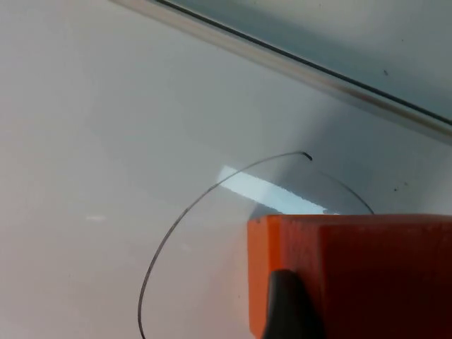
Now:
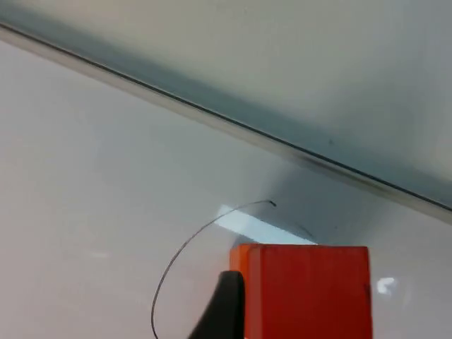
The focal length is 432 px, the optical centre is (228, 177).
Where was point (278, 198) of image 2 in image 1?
[313, 149]
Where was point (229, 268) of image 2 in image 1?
[247, 245]
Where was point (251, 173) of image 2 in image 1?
[275, 114]
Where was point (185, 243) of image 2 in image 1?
[184, 210]
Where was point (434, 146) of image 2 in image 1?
out of view
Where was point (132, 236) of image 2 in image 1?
[111, 200]
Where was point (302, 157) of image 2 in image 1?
[347, 93]
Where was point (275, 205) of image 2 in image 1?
[311, 158]
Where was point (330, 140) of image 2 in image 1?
[386, 69]
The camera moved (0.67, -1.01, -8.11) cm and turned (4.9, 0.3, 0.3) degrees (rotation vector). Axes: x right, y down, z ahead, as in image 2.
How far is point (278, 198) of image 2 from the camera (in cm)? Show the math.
Same point in image 1: (313, 149)
Lens distortion: small
With the camera's turn undone = (313, 149) rotated by (-4.9, -0.3, -0.3) degrees = (310, 186)
Disparity in x = 310 - 278 = 32 px
Pixels from centre = 310 - 228 = 82 px
Depth = (focal length * move right - pixels from centre * move ahead) / disparity = (432 * 0.67 - 82 * (-8.11)) / 32 = (289.44 - (-665.02)) / 32 = 954.46 / 32 = 29.8 cm
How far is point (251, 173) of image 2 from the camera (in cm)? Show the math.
Same point in image 1: (275, 114)
Lens distortion: small
With the camera's turn undone = (275, 114) rotated by (-4.9, -0.3, -0.3) degrees = (272, 151)
Disparity in y = 151 - 173 = -22 px
Pixels from centre = 151 - 177 = -26 px
Depth = (focal length * move down - pixels from centre * move ahead) / disparity = (432 * (-1.01) - (-26) * (-8.11)) / (-22) = (-436.32 - 210.86) / (-22) = -647.18 / (-22) = 29.4 cm
